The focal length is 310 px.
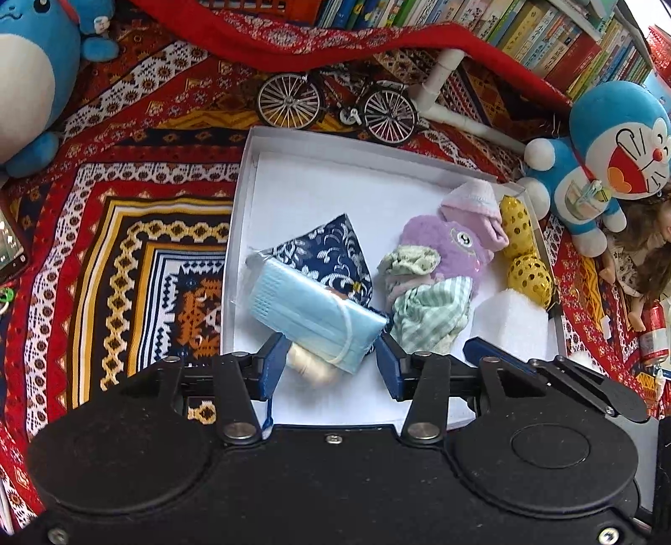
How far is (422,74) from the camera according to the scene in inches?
13.05

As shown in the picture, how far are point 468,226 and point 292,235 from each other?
14.9 cm

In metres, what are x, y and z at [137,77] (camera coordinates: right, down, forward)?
(-0.199, -0.189, 0.228)

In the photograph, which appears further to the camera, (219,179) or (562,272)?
(562,272)

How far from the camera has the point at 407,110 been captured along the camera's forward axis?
1.028 feet

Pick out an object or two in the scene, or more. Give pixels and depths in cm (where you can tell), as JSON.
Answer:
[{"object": "green checked cloth", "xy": [428, 310], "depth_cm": 17.8}, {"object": "Doraemon plush", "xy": [608, 155]}, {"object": "navy patterned pouch", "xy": [336, 256], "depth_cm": 20.7}, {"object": "white shallow box", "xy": [252, 176], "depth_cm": 23.3}, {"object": "phone", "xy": [9, 247]}, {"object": "light blue face mask pack", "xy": [310, 310], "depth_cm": 16.7}]

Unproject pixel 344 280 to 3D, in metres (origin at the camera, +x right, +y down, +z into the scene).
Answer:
(0.007, 0.010, 0.202)

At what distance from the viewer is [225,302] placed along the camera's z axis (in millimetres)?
172

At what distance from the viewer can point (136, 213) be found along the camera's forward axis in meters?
0.206

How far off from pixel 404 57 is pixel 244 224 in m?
0.279

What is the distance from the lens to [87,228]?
0.620ft

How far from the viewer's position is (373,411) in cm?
19.9

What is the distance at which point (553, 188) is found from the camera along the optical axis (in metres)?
0.310

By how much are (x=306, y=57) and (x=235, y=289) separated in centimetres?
22.8

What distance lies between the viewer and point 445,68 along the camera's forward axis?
28.1 centimetres

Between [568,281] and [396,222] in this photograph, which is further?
[568,281]

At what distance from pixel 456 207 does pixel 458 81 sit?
217 mm

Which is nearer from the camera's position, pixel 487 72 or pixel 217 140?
pixel 217 140
